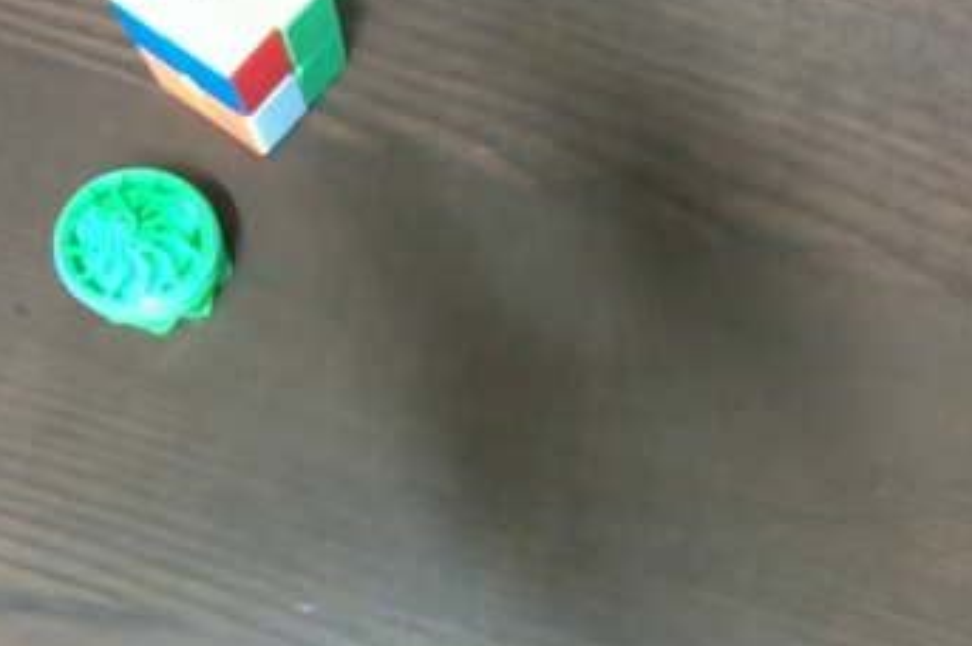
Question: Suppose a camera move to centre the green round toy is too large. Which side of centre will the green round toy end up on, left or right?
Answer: Right

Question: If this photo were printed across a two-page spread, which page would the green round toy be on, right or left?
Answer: Left

